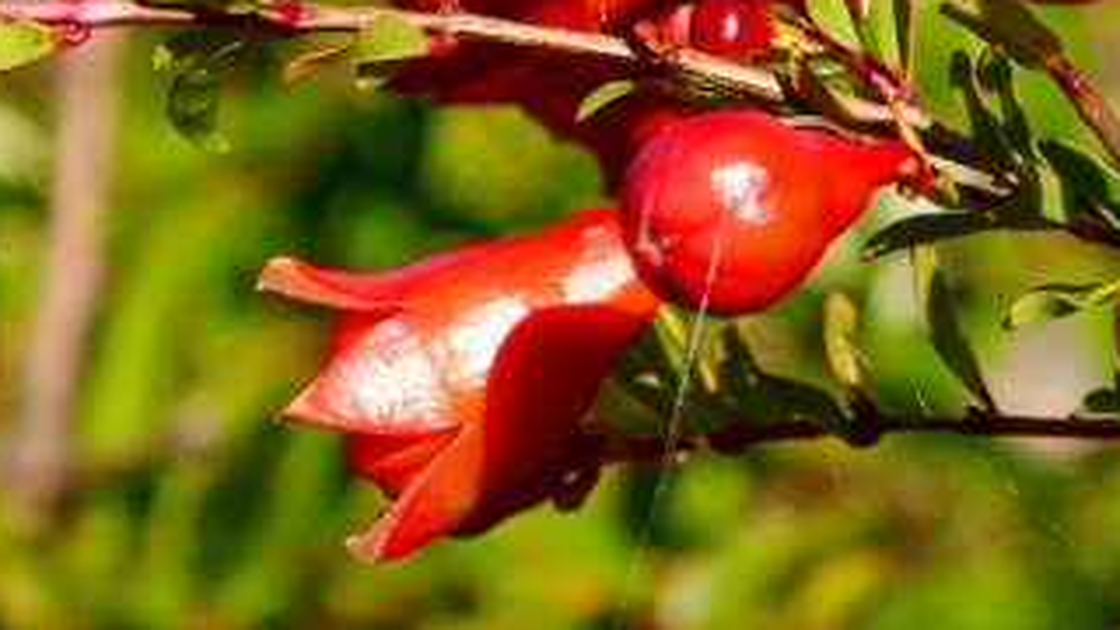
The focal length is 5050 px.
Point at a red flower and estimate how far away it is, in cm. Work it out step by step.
Location: (467, 369)
Edges: (348, 463), (621, 250)
Span in pixels = √((621 − 348)² + (463 − 250)²) = 346 px
Physical span ≈ 3.3 cm
Distance from the camera = focal length × physical span / span in pixels = 5050 × 3.3 / 346 = 48.2 cm
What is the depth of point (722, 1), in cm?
48.3
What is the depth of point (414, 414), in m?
0.48
